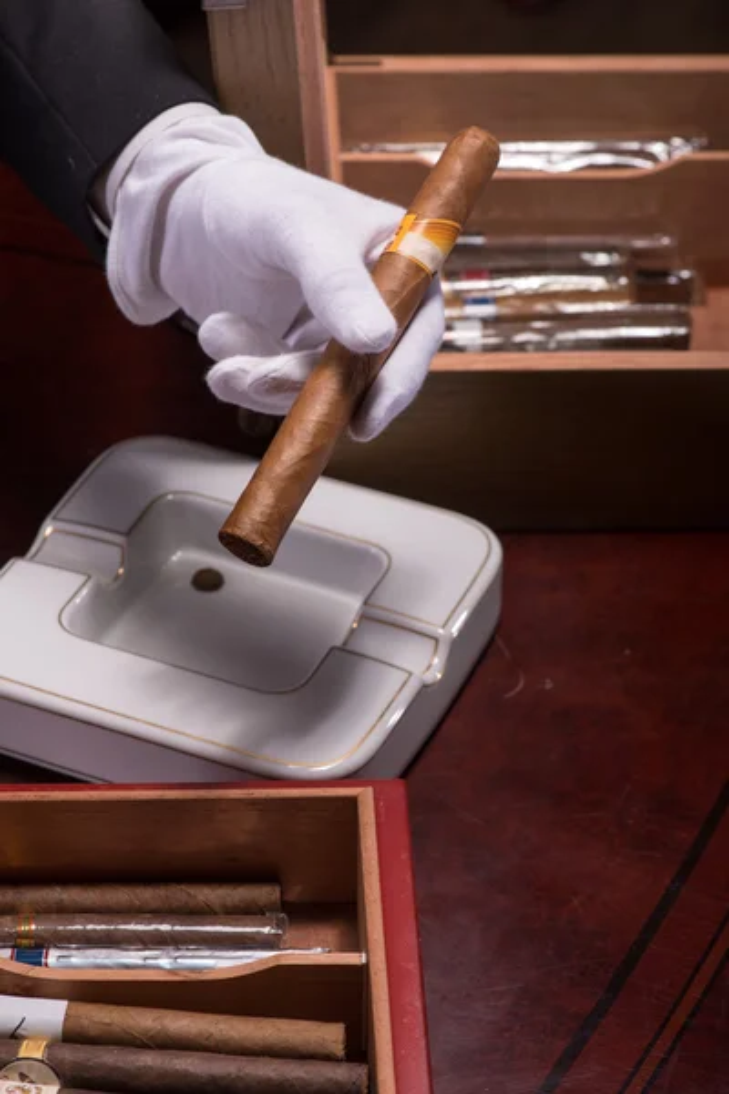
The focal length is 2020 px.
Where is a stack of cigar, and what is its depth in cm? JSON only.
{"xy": [567, 294], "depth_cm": 82.9}
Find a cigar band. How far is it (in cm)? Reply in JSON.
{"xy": [425, 241], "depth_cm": 63.1}
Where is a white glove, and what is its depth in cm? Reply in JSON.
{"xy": [261, 267], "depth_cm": 67.6}
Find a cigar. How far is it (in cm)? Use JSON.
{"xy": [358, 369], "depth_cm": 62.0}
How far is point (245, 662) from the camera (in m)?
0.705
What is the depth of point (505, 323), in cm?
82.4
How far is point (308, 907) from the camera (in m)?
0.640
